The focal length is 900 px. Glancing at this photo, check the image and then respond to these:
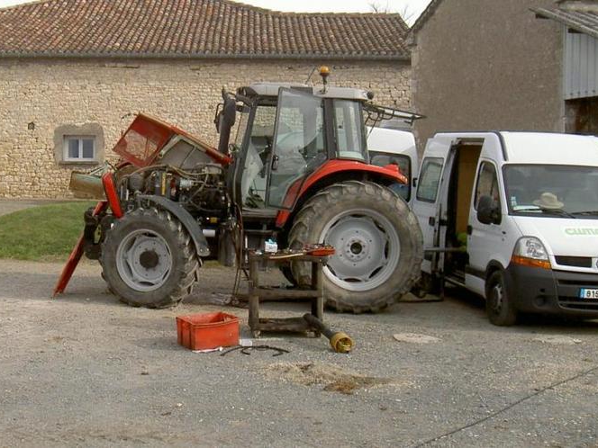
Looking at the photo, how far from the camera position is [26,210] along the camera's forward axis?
57.9 feet

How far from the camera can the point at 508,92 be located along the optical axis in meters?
17.8

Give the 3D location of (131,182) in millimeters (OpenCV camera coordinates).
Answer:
(-1892, -472, 10115)

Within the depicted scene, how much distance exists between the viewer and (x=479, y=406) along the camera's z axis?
19.7ft

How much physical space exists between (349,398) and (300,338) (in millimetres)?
2046

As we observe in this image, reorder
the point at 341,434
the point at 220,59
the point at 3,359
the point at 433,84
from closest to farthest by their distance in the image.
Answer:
1. the point at 341,434
2. the point at 3,359
3. the point at 433,84
4. the point at 220,59

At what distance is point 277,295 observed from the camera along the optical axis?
843 cm

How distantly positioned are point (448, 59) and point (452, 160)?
985 cm

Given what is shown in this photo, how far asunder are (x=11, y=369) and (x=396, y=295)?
14.1ft

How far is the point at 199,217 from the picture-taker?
404 inches

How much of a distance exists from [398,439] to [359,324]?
12.3 feet

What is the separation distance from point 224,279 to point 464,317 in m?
3.89

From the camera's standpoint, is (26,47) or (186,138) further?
(26,47)

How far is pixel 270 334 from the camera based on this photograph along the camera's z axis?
8.22 metres

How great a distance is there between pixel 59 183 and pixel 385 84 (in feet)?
32.8

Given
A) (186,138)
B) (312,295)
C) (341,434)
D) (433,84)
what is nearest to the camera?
(341,434)

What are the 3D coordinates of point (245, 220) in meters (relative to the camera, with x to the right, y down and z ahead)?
(-0.59, -0.03, 9.91)

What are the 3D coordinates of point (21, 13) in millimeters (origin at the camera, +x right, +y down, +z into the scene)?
(-8786, -6680, 28444)

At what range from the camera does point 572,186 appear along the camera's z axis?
31.1 ft

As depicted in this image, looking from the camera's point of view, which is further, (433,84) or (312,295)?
(433,84)

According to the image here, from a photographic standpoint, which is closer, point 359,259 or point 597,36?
point 359,259

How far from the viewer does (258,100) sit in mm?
9867

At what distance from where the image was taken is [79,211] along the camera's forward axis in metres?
17.3
